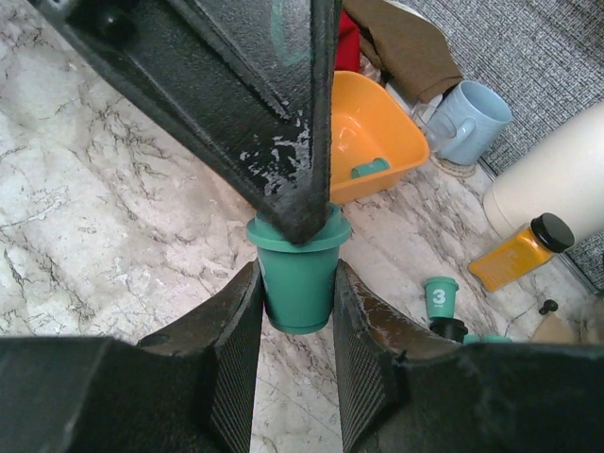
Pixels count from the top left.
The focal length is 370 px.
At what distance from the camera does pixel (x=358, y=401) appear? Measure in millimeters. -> Depth: 43 mm.
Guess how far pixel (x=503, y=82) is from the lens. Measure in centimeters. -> About 60.9 cm.
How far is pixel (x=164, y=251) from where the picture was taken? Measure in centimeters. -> Its depth is about 32.7 cm.
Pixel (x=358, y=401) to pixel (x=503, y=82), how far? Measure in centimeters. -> It's about 70.3 cm.
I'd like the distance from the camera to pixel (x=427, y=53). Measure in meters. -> About 0.545 m.
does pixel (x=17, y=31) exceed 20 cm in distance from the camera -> Yes
